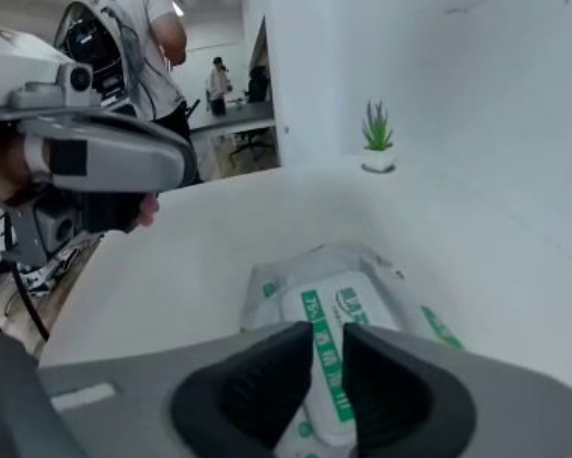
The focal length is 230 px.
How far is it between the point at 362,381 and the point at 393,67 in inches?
22.26

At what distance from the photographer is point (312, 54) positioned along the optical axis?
69.0 cm

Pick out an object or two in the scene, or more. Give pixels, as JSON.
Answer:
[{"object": "pack", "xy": [340, 277]}]

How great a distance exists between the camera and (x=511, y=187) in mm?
218

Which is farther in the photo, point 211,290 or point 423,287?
point 211,290

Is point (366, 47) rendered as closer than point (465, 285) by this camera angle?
No

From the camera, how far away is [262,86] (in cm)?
271.0

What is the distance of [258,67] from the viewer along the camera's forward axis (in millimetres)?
2579

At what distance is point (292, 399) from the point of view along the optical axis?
9.2cm

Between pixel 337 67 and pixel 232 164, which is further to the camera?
pixel 232 164

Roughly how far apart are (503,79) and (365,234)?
289 millimetres

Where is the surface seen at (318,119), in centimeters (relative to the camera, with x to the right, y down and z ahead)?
(11.9, -43.4, 83.3)

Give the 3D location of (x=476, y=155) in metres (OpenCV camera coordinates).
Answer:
(0.293, -0.112, 0.264)

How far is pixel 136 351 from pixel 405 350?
0.227 m

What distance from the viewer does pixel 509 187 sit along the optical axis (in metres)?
0.220

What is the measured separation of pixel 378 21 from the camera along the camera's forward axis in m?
0.383

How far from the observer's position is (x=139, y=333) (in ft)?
0.664

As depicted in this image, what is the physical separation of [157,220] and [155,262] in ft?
0.388
